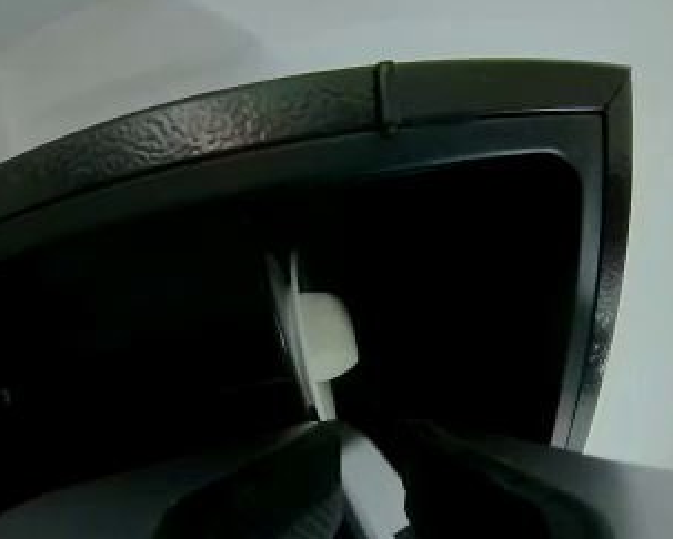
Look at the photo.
Guess how far the spot at pixel 365,136 is from the lens. [inches]

Approx. 3.8 inches.

Guess how far the spot at pixel 312,23 is from the lens. [inches]

Approx. 16.1 inches.

Guess how far the spot at pixel 167,194 is from the lens. [inches]

Approx. 3.9 inches.

Guess how far the spot at pixel 278,29 is from the lens. [inches]

Approx. 16.1 inches.

Guess how far the spot at pixel 267,72 is from the lens. [inches]

Approx. 17.0 inches.

